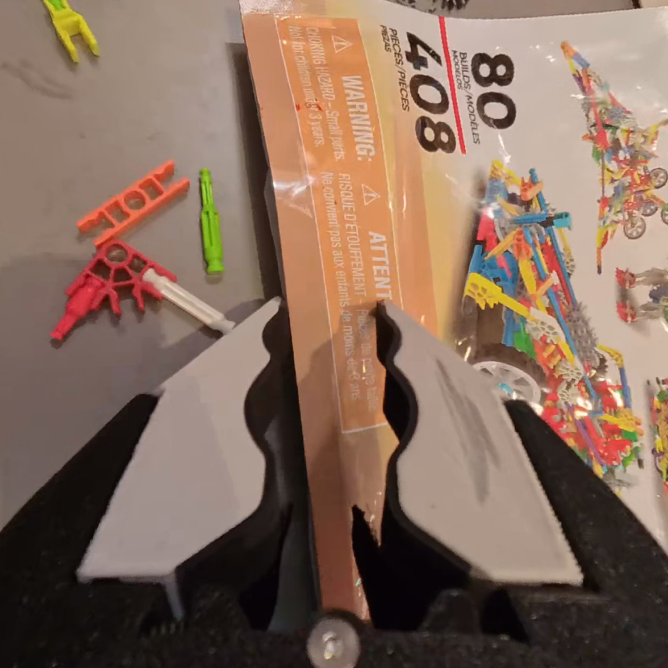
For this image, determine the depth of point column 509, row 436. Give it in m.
0.08 metres
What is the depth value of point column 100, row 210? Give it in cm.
15 centimetres
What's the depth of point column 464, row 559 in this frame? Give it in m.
0.06 metres
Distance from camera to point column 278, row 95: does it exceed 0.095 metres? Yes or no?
yes
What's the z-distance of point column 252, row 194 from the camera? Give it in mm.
171 millimetres
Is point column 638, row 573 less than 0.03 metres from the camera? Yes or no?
no
